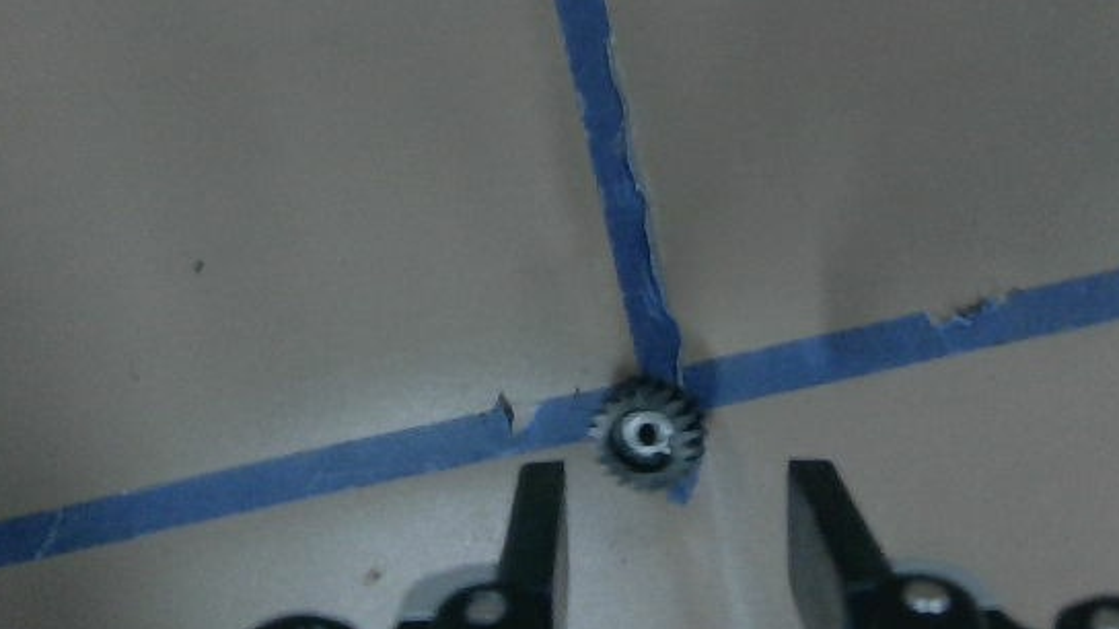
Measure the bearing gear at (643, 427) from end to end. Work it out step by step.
Actual span ≈ 2.3 cm
Edges: (611, 395), (688, 472)
Span in pixels = √((688 - 611)² + (472 - 395)²) = 109 px
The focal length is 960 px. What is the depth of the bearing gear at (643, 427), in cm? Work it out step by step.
Depth = focal length · actual span / span in pixels = 960 · 2.3 / 109 = 20.3 cm
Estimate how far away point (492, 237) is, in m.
0.201
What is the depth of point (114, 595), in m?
0.209
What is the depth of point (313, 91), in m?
0.202
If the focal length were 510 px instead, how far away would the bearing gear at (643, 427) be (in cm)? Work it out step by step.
Depth = focal length · actual span / span in pixels = 510 · 2.3 / 109 = 10.8 cm
